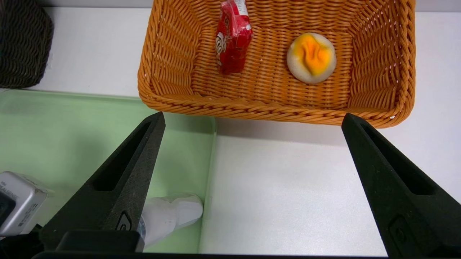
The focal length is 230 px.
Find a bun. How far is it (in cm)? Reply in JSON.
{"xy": [312, 57], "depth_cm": 29.0}
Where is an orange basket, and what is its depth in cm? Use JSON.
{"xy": [166, 54], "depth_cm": 30.2}
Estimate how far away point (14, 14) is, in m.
0.336
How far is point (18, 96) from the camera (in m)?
0.392
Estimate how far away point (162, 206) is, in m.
0.209
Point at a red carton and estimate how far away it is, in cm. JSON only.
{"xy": [232, 39], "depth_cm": 25.1}
